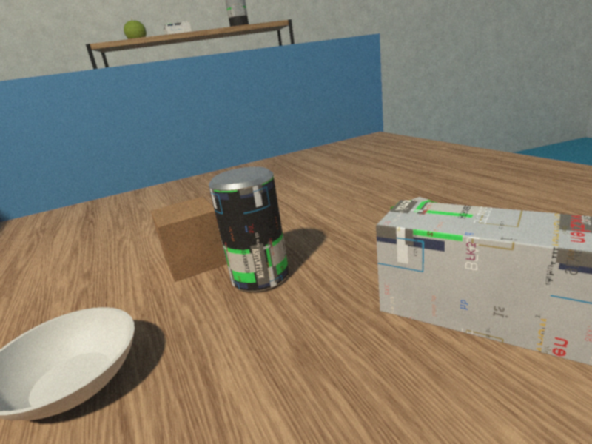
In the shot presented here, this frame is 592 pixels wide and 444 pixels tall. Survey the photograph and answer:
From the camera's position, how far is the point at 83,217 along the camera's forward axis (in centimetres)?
71.3

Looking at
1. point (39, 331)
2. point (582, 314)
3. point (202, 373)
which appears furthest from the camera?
point (39, 331)

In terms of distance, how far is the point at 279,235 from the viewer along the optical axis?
0.393m

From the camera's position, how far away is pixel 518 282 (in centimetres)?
26.6

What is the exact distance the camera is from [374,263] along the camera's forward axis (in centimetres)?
42.4

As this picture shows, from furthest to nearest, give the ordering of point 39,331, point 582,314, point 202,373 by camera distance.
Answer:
point 39,331, point 202,373, point 582,314

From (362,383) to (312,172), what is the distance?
56.2cm

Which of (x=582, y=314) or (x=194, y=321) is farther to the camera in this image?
(x=194, y=321)

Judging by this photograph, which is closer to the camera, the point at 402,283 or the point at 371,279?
the point at 402,283

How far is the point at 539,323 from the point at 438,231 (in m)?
0.094

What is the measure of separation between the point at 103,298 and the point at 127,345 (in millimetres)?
162

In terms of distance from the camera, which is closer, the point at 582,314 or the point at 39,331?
the point at 582,314

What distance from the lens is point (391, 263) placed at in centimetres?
31.8

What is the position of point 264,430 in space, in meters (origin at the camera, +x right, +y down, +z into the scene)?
(-0.021, 0.138, 0.249)

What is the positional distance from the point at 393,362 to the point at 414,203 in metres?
0.141

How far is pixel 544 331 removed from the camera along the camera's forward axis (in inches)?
10.63

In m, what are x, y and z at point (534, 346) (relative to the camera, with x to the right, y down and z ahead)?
(0.177, 0.092, 0.279)

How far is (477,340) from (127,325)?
0.293 m

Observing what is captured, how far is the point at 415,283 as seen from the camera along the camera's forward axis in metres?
0.313

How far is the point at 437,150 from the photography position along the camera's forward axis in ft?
2.697

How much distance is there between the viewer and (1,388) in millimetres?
293

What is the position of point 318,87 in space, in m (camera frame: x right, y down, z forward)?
(0.058, -0.345, 0.966)

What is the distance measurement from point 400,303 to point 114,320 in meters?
0.259
